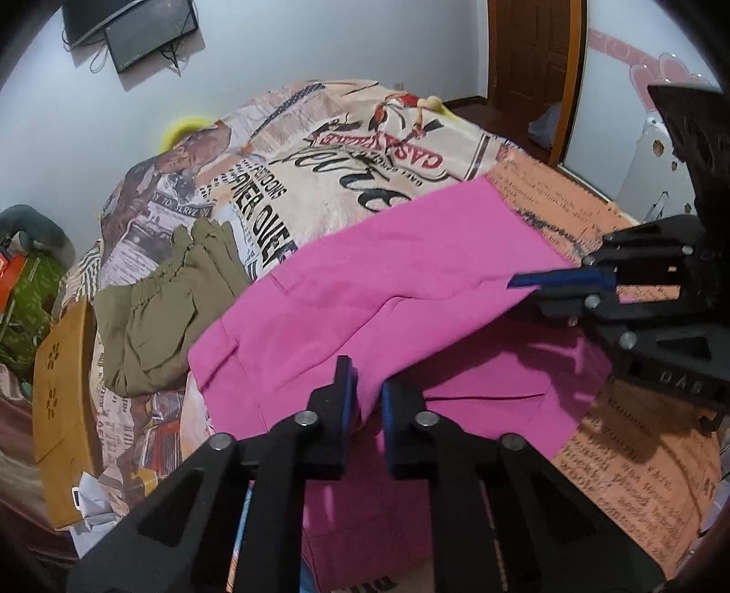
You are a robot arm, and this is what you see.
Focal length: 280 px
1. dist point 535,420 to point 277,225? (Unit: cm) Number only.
30.3
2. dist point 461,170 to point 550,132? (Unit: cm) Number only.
146.7
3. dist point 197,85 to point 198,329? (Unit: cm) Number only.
130.7
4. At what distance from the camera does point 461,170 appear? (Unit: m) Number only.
0.346
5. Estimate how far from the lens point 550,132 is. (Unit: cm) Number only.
116.7
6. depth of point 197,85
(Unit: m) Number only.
0.844
